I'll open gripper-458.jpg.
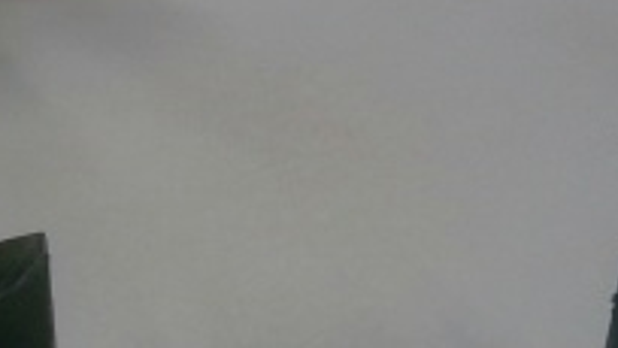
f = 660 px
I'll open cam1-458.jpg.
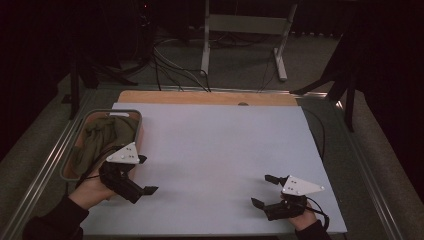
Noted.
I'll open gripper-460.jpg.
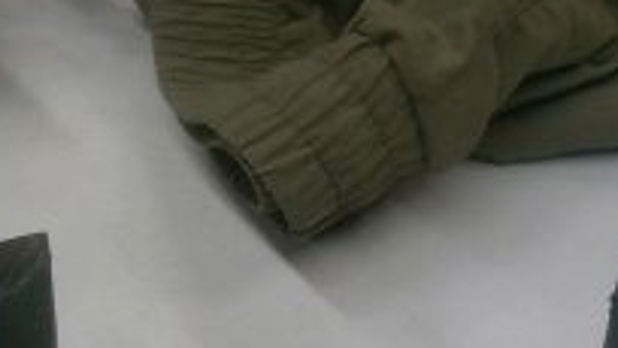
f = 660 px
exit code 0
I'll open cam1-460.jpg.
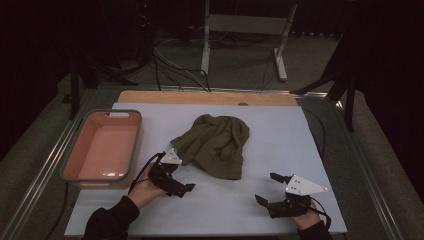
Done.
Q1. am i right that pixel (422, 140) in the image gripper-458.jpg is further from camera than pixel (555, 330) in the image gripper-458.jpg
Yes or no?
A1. yes

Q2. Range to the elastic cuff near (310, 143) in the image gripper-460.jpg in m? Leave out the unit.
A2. 0.202

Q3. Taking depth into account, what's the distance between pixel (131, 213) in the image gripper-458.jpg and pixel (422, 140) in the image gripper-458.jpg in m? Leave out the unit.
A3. 0.118

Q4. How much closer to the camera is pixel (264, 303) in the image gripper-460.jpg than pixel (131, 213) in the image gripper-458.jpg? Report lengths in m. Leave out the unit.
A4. 0.035

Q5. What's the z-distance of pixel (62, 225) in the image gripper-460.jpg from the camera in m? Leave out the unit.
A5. 0.225

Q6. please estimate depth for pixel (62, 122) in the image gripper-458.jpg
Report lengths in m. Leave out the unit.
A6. 0.284

